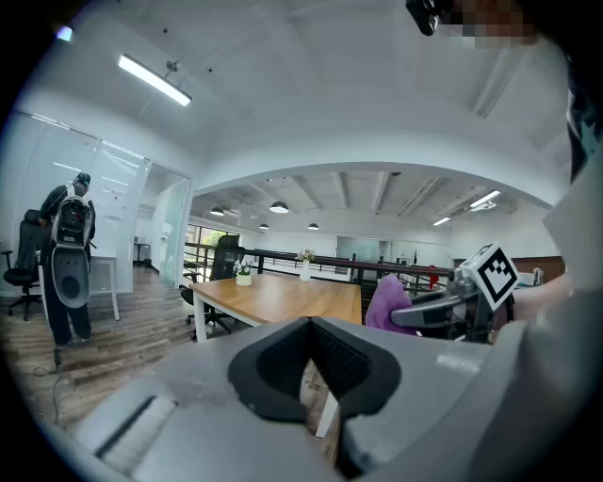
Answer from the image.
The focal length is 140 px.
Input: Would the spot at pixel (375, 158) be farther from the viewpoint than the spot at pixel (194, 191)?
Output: No
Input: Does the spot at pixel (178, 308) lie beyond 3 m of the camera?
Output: No
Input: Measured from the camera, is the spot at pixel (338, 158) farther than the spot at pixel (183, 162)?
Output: No
